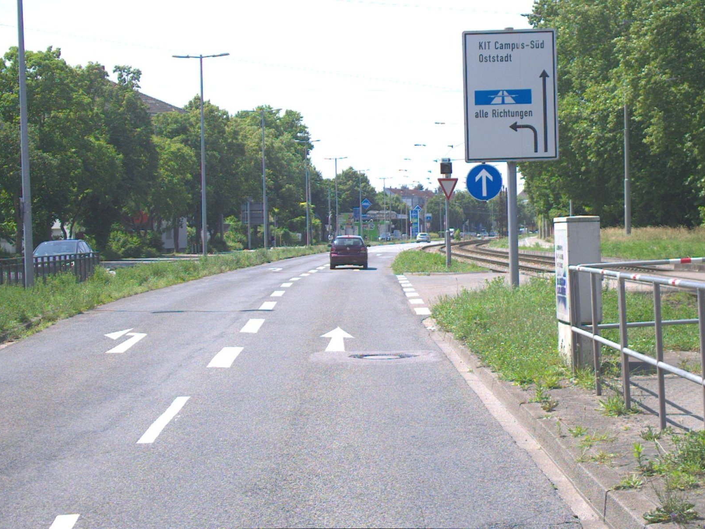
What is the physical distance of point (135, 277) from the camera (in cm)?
3950

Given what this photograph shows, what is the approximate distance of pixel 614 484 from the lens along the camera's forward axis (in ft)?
27.7

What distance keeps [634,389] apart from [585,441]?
4.12 ft

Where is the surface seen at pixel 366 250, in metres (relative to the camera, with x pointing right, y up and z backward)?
(0.61, 0.59, -64.13)

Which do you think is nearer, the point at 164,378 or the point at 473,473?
the point at 473,473

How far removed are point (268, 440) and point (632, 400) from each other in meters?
2.68

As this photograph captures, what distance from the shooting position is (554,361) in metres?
14.3

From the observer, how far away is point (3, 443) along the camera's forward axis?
35.8 ft

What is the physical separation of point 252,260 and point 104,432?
184 feet

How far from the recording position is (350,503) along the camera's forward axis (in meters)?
8.55

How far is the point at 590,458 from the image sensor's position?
9242mm

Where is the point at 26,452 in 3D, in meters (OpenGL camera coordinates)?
(-2.27, -1.30, -10.52)

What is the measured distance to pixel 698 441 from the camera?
9278mm

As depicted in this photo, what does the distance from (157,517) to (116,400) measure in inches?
232

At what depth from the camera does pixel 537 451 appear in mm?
10518

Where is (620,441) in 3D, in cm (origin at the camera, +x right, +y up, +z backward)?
(171, -113, -965)

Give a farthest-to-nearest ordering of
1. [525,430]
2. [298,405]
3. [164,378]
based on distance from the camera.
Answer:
[164,378]
[298,405]
[525,430]

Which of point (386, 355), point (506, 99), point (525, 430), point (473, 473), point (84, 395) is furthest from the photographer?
point (506, 99)

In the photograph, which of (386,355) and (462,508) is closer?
(462,508)

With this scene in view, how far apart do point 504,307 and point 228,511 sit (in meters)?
13.6

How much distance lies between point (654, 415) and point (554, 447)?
0.90m

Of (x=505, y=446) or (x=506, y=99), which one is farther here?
(x=506, y=99)

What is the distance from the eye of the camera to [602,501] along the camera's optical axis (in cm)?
856
